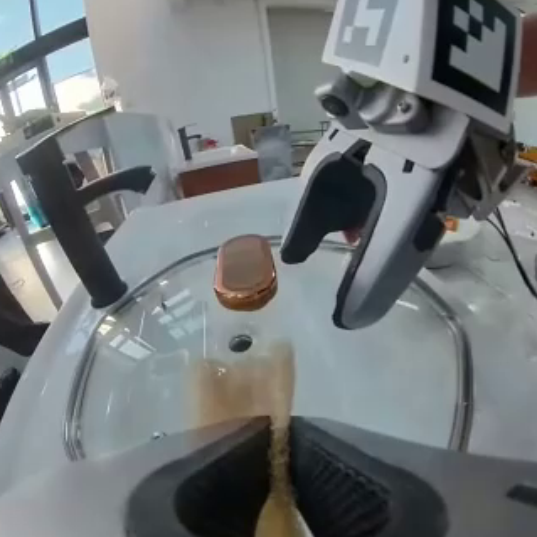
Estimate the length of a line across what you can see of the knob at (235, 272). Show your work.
Real size ≈ 3.6 cm
Edges: (214, 272), (276, 272)
Size in pixels = 276 - 214 = 62 px
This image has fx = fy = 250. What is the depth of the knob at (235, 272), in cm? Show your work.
Distance from the camera = focal length × real size / size in pixels = 250 × 3.6 / 62 = 14.5 cm
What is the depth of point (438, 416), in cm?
12.6
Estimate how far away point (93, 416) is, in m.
0.147
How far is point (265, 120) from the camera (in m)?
3.335
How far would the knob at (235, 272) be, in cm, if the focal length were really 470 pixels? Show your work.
Distance from the camera = focal length × real size / size in pixels = 470 × 3.6 / 62 = 27.3 cm
